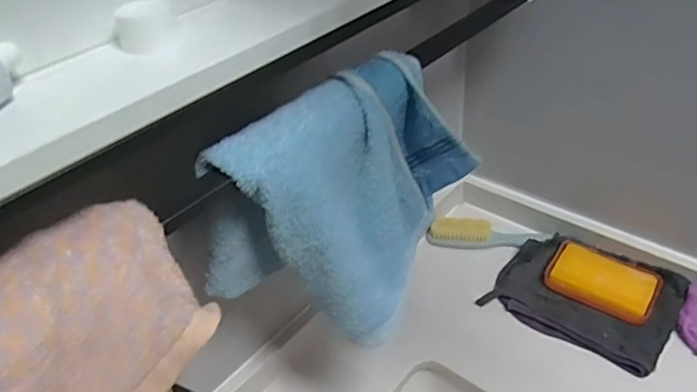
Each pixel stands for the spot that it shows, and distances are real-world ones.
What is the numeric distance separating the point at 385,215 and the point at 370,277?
0.155 ft

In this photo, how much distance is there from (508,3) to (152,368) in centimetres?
46.6

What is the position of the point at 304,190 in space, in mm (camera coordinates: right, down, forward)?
(-28, -4, 356)

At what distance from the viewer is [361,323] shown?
0.422m

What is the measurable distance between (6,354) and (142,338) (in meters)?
0.056

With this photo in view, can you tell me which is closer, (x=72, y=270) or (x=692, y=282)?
(x=72, y=270)

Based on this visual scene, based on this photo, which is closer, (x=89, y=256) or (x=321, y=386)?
(x=89, y=256)

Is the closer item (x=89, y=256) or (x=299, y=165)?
(x=89, y=256)

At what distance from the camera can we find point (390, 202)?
41.2cm

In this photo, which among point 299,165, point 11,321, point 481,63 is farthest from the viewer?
point 481,63

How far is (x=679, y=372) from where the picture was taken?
0.563 m

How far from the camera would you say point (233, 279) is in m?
0.414

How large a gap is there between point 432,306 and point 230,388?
0.255 meters

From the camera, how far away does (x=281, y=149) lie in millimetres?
343

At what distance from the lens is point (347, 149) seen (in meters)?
0.385

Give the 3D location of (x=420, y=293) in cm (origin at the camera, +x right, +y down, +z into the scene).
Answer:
(9.0, 12.2, 68.6)

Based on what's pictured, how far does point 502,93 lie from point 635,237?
0.265 m

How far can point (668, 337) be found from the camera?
1.952 feet

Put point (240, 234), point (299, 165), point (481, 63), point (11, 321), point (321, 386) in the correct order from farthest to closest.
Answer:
point (481, 63) > point (321, 386) > point (240, 234) > point (299, 165) > point (11, 321)

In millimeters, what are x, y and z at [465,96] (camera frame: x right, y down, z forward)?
(168, -143, 792)

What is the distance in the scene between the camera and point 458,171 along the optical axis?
44.3cm

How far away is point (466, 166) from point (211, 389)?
1.159 ft

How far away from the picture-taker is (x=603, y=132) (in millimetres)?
797
